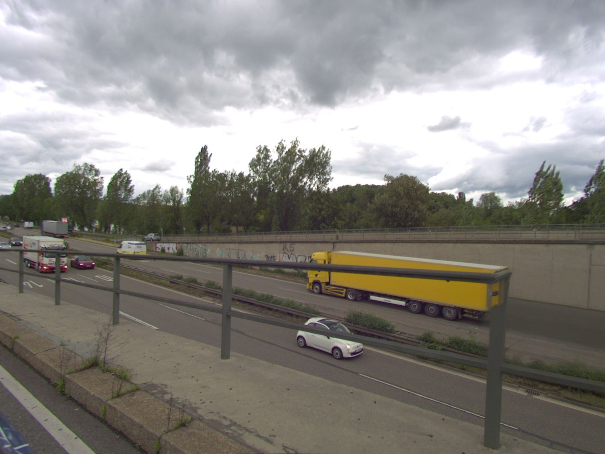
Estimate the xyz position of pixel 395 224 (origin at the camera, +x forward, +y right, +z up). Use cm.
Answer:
(4527, 1101, 25)

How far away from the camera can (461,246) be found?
107ft

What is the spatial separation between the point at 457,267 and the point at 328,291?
37.6ft

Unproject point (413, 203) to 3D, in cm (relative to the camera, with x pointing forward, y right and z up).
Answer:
(4602, 1337, 272)

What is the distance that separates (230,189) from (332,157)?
1915 centimetres

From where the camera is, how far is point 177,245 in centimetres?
6260

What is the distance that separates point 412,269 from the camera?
29.0 metres

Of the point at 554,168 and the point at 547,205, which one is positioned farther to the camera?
the point at 554,168

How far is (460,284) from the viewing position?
87.4 ft

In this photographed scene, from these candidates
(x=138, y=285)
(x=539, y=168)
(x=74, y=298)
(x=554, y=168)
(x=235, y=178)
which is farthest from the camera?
(x=235, y=178)

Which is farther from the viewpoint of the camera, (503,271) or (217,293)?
(217,293)

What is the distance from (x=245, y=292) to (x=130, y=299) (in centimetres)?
944

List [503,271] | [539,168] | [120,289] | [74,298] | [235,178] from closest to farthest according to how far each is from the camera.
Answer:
[503,271]
[74,298]
[120,289]
[539,168]
[235,178]

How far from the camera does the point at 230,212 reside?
63760 millimetres

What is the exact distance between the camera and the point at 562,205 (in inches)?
1685

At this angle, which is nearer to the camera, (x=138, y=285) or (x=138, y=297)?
(x=138, y=297)

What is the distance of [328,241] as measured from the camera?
41436 millimetres

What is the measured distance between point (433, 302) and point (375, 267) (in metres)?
5.25

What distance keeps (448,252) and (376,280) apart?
7.38 metres

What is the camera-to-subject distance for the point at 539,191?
124 ft

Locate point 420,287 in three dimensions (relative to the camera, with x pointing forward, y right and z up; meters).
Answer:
(28.53, 8.79, -4.37)

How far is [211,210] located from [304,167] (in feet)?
55.8

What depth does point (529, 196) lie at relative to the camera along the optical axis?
3952cm
